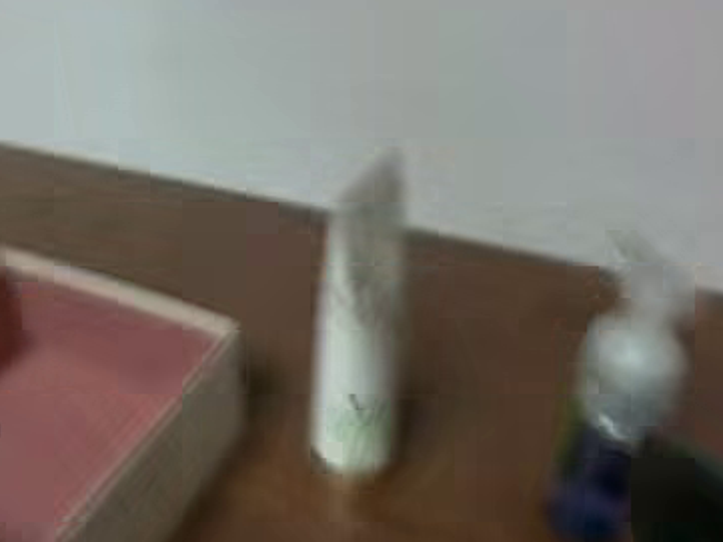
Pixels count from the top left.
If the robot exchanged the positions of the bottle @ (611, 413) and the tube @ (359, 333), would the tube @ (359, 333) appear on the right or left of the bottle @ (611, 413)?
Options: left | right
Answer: right
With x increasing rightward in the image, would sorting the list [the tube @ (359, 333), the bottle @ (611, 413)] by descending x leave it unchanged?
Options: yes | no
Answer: no
